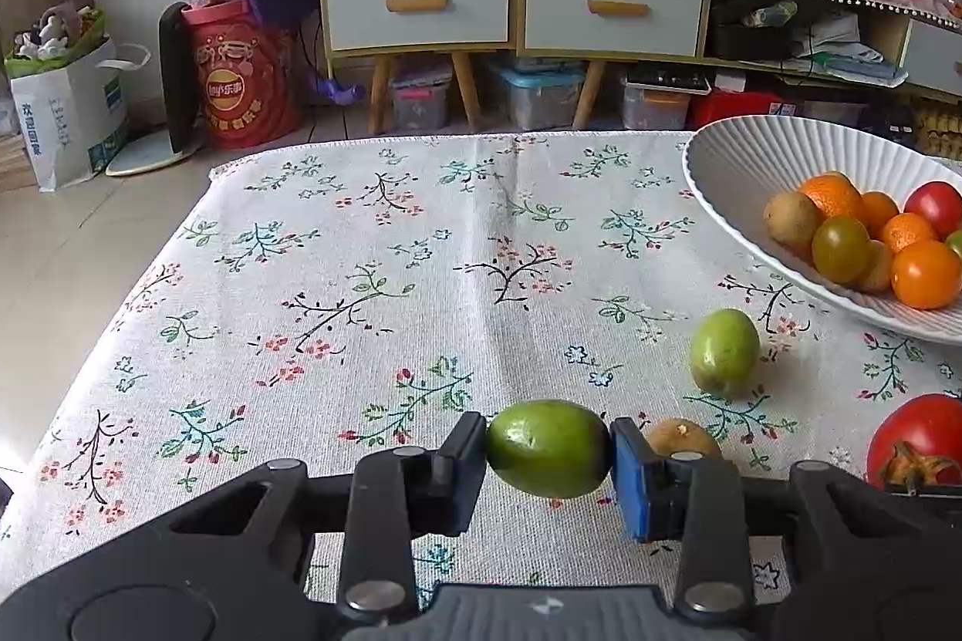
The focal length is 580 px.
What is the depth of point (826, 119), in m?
1.224
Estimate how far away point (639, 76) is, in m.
1.149
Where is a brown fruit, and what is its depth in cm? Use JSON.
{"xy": [673, 435], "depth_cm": 16.7}
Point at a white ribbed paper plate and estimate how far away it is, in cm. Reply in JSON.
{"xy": [741, 160], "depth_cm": 29.6}
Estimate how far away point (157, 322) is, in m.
0.224
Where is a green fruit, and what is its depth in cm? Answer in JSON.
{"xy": [545, 445], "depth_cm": 13.9}
